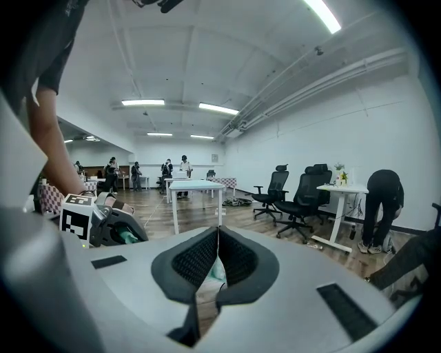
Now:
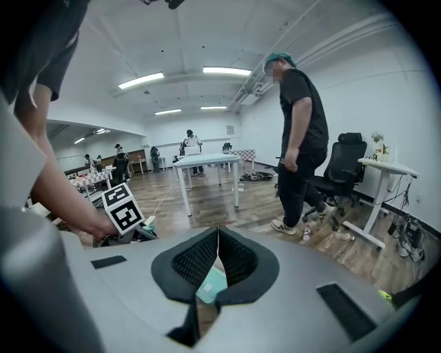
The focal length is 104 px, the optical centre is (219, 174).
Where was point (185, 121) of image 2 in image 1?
[174, 145]
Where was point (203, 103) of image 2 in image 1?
[193, 131]
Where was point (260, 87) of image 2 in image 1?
[245, 124]
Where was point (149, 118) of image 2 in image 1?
[140, 136]
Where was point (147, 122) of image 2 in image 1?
[138, 140]
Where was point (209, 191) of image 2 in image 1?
[194, 214]
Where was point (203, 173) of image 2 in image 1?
[187, 197]
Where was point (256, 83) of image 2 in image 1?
[241, 120]
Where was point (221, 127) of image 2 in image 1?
[207, 155]
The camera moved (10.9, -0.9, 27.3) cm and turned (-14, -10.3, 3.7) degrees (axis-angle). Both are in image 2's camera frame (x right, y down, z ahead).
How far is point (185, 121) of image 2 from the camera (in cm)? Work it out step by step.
Match in image 1: (174, 145)
Lens distortion: too large to triangulate
Depth by eye ≈ 510.5 cm
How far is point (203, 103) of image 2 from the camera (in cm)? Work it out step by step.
Match in image 1: (193, 131)
Lens distortion: too large to triangulate
Depth by eye ≈ 451.2 cm
